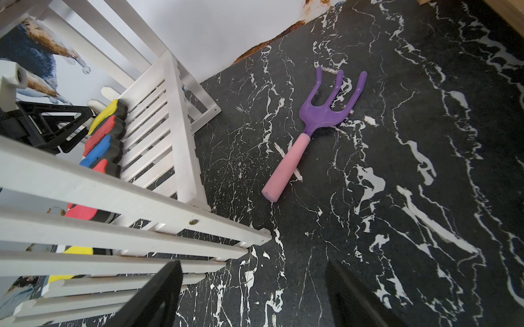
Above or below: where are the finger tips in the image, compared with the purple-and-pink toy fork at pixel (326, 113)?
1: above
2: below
2: below
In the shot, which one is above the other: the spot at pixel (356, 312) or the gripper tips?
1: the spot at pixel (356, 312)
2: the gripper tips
2: the gripper tips
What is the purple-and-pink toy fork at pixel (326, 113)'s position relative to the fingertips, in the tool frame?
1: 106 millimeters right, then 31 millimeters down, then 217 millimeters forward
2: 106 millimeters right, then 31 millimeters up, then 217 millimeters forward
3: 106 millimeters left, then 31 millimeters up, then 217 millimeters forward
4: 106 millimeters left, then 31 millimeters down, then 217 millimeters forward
2: 106 millimeters right, then 31 millimeters up, then 217 millimeters forward
